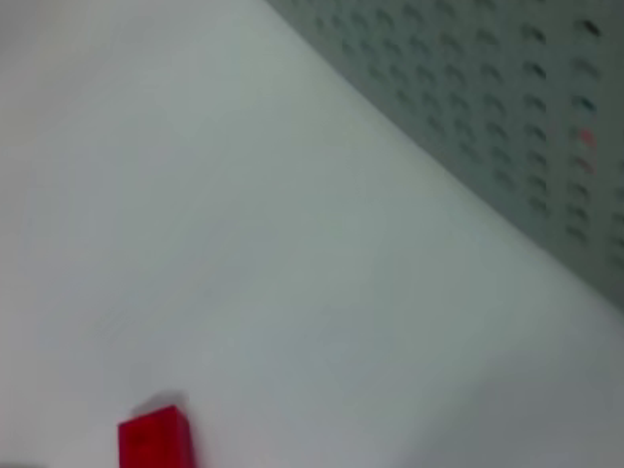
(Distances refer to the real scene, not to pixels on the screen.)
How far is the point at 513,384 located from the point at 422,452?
27 millimetres

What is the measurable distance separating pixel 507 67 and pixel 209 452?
12.6cm

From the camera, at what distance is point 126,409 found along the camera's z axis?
0.25 meters

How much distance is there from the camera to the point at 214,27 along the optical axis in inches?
11.52

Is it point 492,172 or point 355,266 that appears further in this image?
point 355,266

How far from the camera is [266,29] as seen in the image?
28.7 centimetres

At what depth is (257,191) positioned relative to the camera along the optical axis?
26.6 cm

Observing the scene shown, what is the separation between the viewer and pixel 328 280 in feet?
0.82

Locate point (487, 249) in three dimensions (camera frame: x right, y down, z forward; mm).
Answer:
(45, 4, 242)

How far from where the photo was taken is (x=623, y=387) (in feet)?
0.72

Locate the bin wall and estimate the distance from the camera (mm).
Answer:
[597, 97], 148 mm

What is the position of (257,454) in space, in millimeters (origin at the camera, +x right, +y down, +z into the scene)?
(-13, 54, 237)

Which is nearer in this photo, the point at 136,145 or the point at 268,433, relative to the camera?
the point at 268,433

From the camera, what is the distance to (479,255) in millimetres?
242

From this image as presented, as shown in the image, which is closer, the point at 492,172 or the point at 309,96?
the point at 492,172

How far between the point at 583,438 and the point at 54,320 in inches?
5.59

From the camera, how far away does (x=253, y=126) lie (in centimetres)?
27.5

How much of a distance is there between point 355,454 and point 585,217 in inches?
3.24
